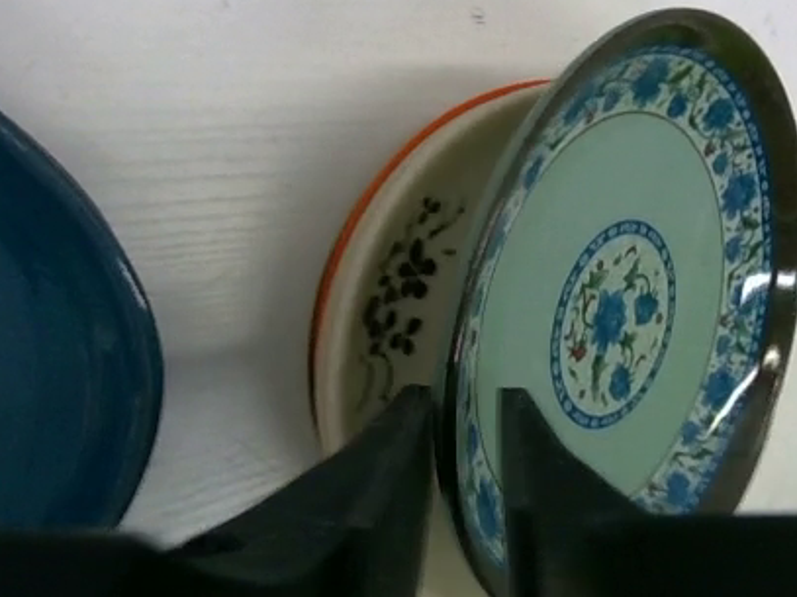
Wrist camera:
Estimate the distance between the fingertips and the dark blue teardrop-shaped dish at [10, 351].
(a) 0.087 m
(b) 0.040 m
a
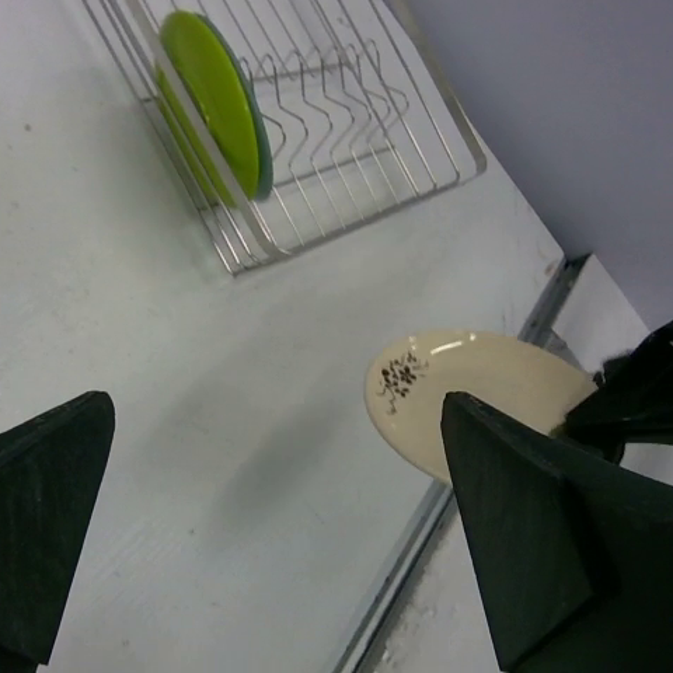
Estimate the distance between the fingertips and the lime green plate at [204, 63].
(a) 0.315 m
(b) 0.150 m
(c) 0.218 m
a
